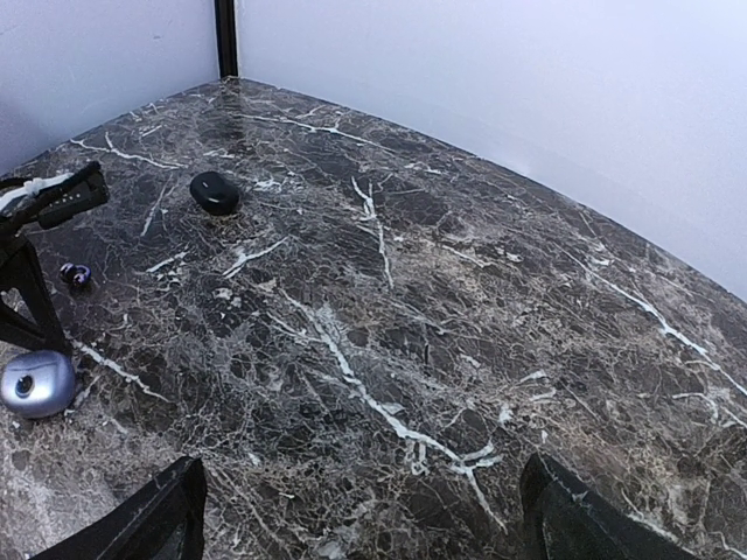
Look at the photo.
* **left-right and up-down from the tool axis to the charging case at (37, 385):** left 21.5 cm; down 6.1 cm
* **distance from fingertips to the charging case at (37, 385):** 24.0 cm
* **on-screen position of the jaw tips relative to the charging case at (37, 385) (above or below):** below
